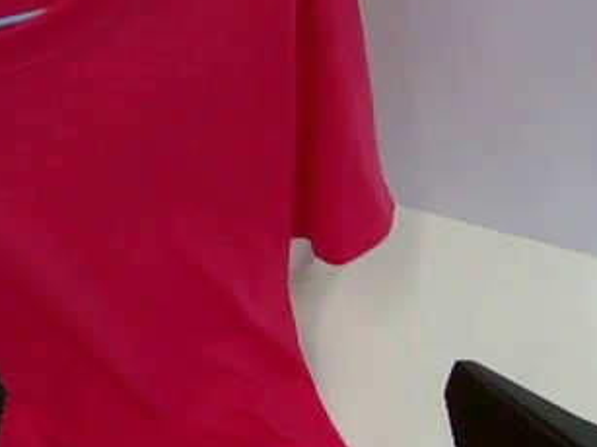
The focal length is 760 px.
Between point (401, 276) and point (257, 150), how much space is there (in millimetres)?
260

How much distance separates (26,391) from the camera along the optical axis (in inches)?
17.94

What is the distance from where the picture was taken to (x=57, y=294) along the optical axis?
16.20 inches

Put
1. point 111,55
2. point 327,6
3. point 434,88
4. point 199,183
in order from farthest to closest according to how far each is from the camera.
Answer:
point 434,88, point 199,183, point 327,6, point 111,55

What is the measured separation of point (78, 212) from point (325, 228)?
0.527 ft

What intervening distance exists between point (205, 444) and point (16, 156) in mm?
250

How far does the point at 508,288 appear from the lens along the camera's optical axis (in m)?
0.653

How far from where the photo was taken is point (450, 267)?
0.661m

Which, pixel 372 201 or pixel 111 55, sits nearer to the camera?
pixel 111 55

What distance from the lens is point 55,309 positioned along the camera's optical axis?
0.418m

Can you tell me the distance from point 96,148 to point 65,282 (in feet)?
0.267

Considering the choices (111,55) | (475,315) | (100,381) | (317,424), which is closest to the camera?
(111,55)

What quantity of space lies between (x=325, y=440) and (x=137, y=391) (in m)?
0.145

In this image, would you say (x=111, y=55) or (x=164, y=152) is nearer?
(x=111, y=55)

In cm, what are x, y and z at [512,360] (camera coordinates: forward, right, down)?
(60.9, 16.9, 10.9)

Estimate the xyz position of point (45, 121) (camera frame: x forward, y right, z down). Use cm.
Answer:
(35.9, -12.1, -4.9)

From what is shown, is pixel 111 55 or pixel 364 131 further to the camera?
pixel 364 131

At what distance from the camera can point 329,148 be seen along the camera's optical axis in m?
0.443

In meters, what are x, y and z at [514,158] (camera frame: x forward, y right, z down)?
(0.622, 0.170, -0.050)

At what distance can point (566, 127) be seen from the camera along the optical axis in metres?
0.586

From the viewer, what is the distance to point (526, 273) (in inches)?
26.17

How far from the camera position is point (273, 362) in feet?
1.729

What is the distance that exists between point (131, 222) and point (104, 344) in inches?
3.23
